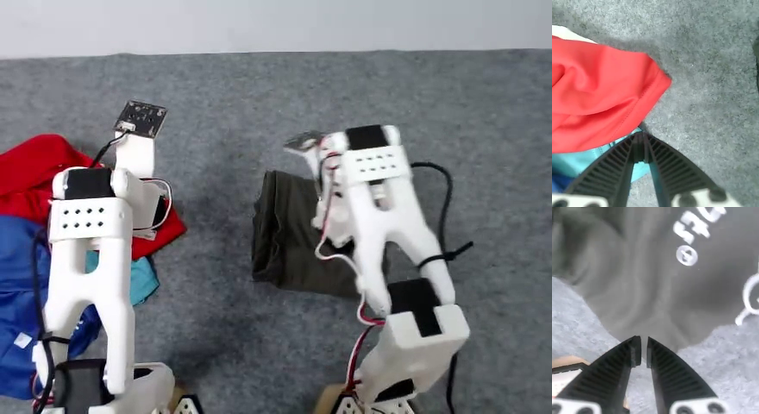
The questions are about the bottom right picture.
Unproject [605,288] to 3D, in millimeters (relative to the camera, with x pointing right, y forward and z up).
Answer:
(-46, 178, 20)

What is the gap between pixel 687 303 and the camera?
0.583 feet

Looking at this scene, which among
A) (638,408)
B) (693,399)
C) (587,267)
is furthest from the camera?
(638,408)

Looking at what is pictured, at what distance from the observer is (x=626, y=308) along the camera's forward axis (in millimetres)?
188

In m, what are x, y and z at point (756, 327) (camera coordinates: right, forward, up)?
(0.094, 0.183, -0.016)

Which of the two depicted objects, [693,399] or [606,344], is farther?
[606,344]

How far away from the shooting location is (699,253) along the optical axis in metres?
0.151

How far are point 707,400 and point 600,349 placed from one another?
0.169 meters

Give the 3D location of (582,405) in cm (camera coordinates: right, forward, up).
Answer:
(-2.7, 7.3, -3.6)

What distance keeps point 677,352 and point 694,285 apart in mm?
83

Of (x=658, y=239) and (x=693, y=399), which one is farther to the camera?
(x=658, y=239)

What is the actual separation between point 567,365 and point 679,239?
207 millimetres

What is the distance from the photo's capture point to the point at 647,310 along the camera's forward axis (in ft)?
0.612

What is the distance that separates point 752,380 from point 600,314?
186 mm

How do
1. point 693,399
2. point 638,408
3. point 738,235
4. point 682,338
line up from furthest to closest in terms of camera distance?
point 638,408 > point 682,338 > point 738,235 > point 693,399

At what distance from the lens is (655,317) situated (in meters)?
0.190

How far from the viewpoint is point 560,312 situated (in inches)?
7.83

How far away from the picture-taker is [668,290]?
0.172m

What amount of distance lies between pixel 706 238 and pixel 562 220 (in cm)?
10.8

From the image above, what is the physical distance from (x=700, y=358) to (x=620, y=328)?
0.093 m

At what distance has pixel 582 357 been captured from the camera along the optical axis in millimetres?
237

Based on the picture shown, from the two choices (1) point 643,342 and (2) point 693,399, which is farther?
(1) point 643,342

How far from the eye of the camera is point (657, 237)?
147 millimetres
